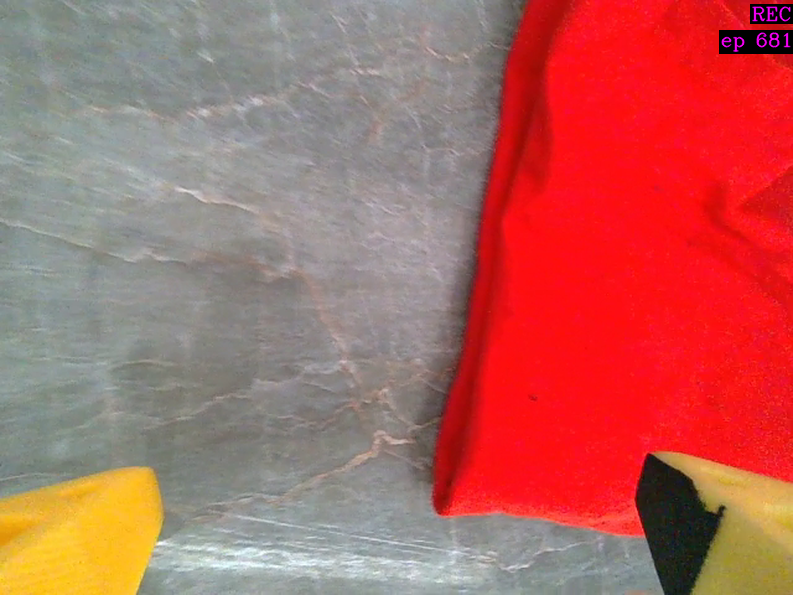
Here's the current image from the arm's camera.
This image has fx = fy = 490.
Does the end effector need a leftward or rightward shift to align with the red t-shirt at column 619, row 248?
right
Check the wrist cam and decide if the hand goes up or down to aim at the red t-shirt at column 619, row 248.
up
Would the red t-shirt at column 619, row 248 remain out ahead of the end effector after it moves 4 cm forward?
Yes
